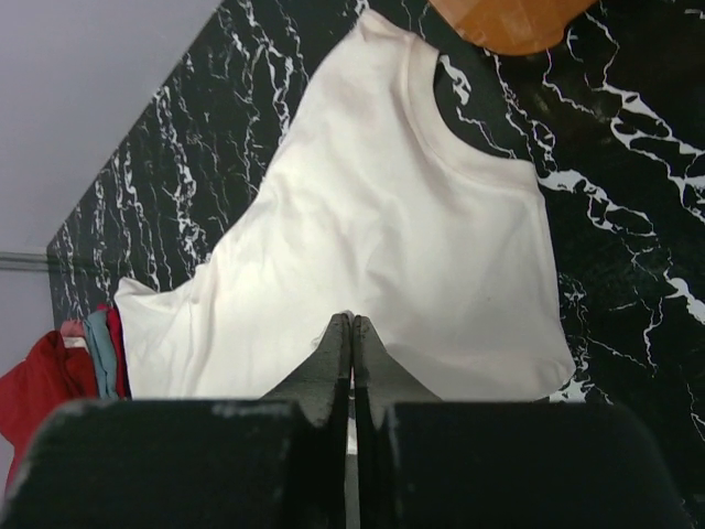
pixel (368, 32) or pixel (599, 315) nearer to camera That would be pixel (599, 315).
In this picture, how far from the camera is pixel (392, 300)? Estimated at 37.4 centimetres.
Give the depth of pixel (361, 55) relative to the camera. Approximately 40.7 centimetres.
Less than 42 centimetres from the camera: is that where pixel (557, 260) is? Return a boolean. true
distance from camera to pixel (600, 86)? I'd estimate 29.1 centimetres.
how far between pixel (392, 300) and pixel (368, 32) I'd say 25.4 centimetres.
Give me the range from the camera to pixel (605, 175). Its depth is about 28.5 centimetres.
